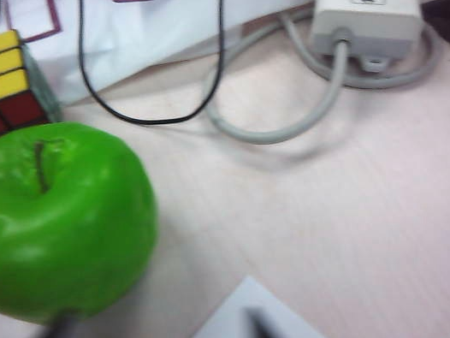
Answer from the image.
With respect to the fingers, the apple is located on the left.
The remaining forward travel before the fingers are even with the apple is 1.4 inches.
